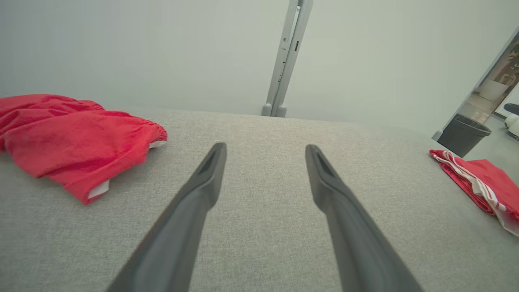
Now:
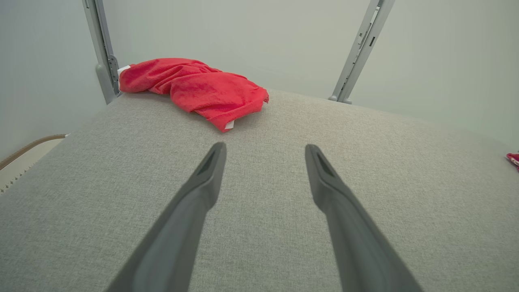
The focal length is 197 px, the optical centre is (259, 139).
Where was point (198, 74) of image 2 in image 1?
[44, 121]
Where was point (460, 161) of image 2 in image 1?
[390, 172]
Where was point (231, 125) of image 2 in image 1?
[103, 189]
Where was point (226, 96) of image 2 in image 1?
[86, 149]
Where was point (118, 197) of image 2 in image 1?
out of view
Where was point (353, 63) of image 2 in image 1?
[282, 68]
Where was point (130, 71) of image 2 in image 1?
out of view
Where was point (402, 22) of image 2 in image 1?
[322, 24]
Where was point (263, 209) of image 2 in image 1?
out of view
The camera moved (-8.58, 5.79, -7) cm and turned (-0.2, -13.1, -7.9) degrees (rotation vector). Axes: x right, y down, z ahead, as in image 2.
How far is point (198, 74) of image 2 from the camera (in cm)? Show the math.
In image 1: (44, 121)
Lens distortion: too large to triangulate
Estimated depth ≈ 33.0 cm
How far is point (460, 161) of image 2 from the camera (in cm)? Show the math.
In image 1: (390, 172)
Lens distortion: too large to triangulate
Estimated depth ≈ 38.0 cm
